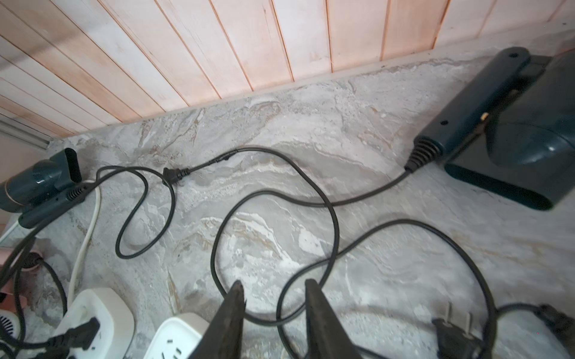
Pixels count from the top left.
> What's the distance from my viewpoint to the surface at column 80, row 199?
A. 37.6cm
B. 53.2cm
A
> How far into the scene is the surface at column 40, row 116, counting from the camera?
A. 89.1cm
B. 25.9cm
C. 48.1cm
C
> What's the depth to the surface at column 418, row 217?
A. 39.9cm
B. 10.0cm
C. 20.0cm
C
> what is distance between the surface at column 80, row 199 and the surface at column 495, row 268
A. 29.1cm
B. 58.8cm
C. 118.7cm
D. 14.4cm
B
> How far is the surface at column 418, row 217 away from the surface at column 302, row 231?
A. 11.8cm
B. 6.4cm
A
